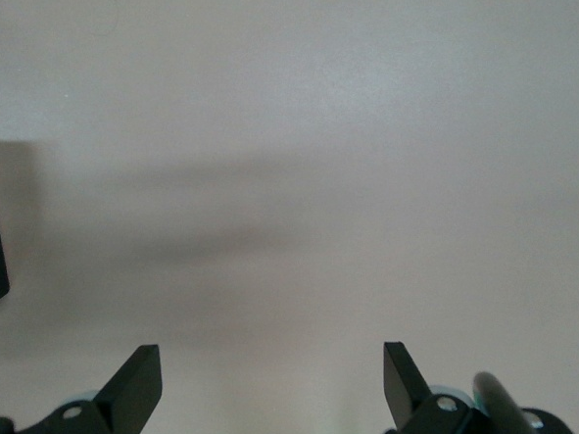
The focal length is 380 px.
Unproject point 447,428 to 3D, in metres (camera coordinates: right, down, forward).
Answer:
(0.040, 0.053, 0.094)

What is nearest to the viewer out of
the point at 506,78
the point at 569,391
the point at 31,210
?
the point at 506,78

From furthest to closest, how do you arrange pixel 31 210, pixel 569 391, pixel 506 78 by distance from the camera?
pixel 569 391, pixel 31 210, pixel 506 78

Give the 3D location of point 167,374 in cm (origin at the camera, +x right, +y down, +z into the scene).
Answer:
(-19.9, 25.6, 62.1)

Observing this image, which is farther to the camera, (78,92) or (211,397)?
(211,397)

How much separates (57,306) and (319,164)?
46.1 centimetres

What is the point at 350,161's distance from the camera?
20.85 inches

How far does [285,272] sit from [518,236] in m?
0.351

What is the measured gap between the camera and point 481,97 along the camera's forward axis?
504mm

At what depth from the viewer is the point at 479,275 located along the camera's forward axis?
56.9cm

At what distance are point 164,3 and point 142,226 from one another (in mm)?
304

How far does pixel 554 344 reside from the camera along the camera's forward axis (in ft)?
1.955

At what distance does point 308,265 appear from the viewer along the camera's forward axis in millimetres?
570

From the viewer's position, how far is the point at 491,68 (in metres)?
0.495

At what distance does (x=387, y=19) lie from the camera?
0.482m

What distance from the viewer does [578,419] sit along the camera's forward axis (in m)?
0.630

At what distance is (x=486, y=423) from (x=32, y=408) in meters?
0.769

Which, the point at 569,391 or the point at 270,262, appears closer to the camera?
the point at 270,262

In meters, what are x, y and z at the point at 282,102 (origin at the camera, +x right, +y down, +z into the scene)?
(-0.009, -0.155, 0.512)

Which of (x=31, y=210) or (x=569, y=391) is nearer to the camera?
(x=31, y=210)

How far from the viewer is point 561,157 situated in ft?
1.712

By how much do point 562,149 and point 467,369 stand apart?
36.8 centimetres

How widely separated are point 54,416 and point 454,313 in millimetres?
587
